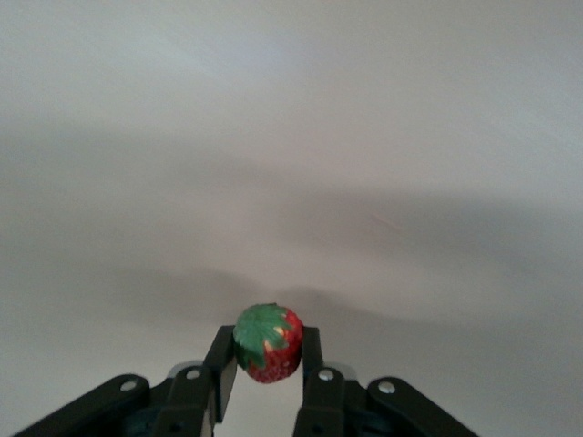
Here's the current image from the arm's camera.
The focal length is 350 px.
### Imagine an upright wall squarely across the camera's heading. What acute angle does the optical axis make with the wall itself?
15°

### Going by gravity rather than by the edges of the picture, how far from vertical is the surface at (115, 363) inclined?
90°

